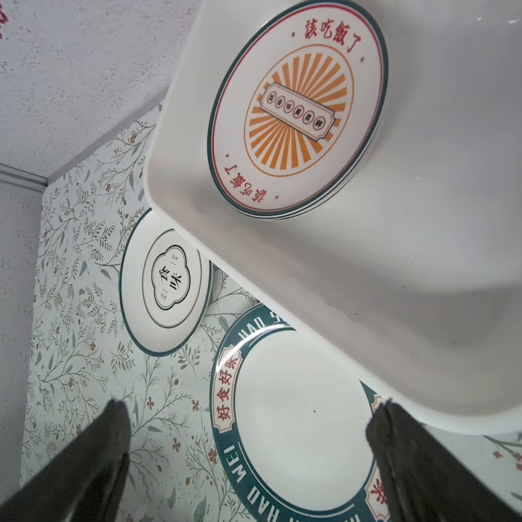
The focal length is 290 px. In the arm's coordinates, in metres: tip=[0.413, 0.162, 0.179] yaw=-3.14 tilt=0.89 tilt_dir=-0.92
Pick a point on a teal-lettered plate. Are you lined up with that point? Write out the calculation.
Teal-lettered plate: pixel (293, 424)
Where the gripper would land if it went straight down: (382, 366)
Error right in the picture: about -0.079 m
Error up in the picture: about -0.053 m
Picture right, in the arm's axes = (cos(yaw), sin(yaw)) = (cos(-3.14), sin(-3.14)) = (-1.000, -0.002)
Picture up, in the arm's axes = (-sin(yaw), cos(yaw)) = (0.002, -1.000)
Move = error right * picture right + error up * picture up = -0.079 * (-1.000, -0.002) + (-0.053) * (0.002, -1.000) = (0.079, 0.053) m
Target = tip + move = (0.413, 0.162) + (0.079, 0.053) = (0.492, 0.215) m
Distance to move = sqrt(0.079^2 + 0.053^2) = 0.095 m
Lined up (within 0.02 m)? 0.095 >= 0.02, so no
